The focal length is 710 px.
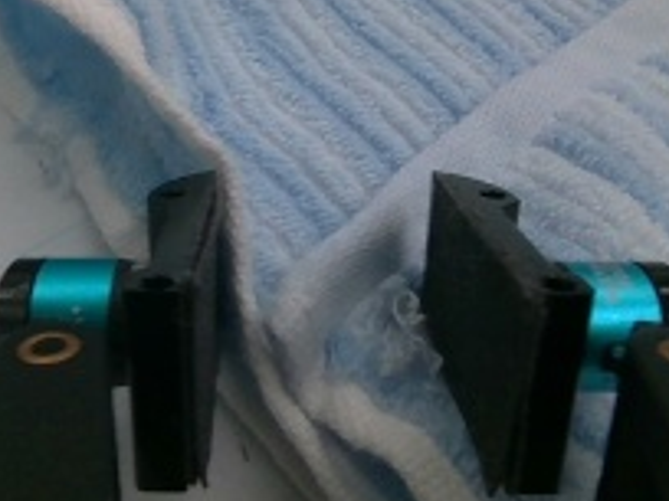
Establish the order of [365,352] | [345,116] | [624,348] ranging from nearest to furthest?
[624,348] → [365,352] → [345,116]

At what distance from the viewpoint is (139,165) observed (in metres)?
0.098

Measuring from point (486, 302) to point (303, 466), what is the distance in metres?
0.030

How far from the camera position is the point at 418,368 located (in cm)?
9.6

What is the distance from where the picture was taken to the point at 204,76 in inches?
4.56

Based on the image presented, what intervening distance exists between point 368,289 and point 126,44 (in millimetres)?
48

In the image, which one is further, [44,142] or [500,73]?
[500,73]

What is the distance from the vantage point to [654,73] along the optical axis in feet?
0.507

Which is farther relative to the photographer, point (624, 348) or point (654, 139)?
point (654, 139)

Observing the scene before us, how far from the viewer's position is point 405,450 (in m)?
0.089

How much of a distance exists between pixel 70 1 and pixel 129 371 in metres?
0.052

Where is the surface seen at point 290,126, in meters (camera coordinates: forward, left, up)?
(0.115, 0.007, 0.020)

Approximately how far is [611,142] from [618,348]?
6.4 centimetres

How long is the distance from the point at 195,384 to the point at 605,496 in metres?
0.044

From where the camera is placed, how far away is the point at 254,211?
0.329 ft

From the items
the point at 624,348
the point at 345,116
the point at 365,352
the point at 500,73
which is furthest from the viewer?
the point at 500,73

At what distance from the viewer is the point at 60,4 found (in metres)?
0.091

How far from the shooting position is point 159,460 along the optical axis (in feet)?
0.248

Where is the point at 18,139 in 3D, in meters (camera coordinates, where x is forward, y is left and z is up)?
(0.110, 0.052, 0.018)

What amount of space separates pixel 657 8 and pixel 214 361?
14.3 cm

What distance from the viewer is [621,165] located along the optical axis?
129 millimetres

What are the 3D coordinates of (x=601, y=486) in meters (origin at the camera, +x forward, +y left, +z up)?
(0.078, -0.027, -0.024)

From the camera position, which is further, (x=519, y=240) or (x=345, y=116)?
(x=345, y=116)
